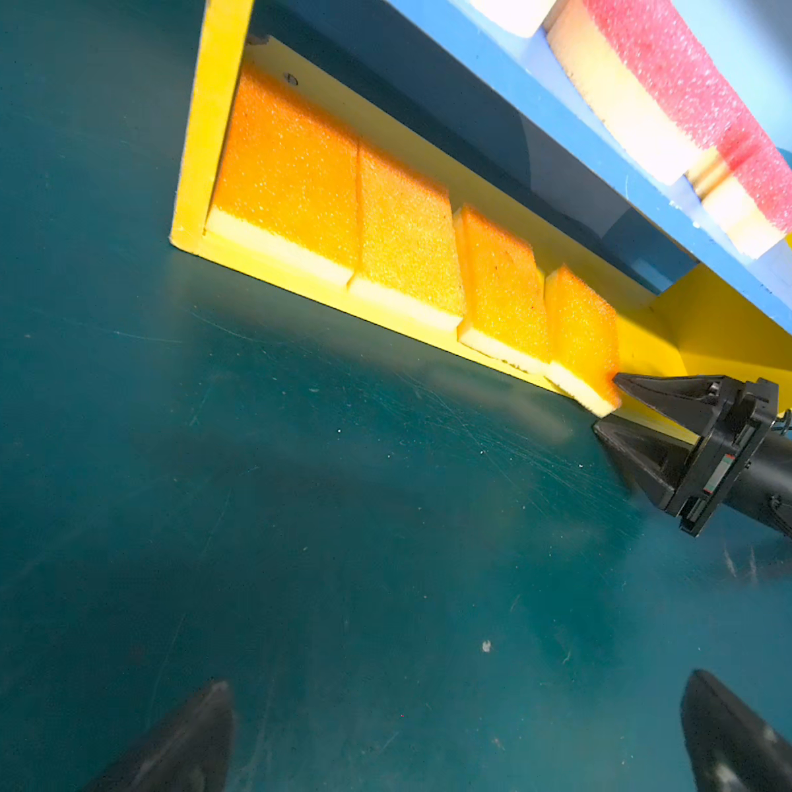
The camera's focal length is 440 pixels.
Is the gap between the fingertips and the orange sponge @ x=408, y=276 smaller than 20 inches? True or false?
true
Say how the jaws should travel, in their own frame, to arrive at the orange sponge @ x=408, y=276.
left: 1.0 inches, up: 2.0 inches, forward: 7.7 inches
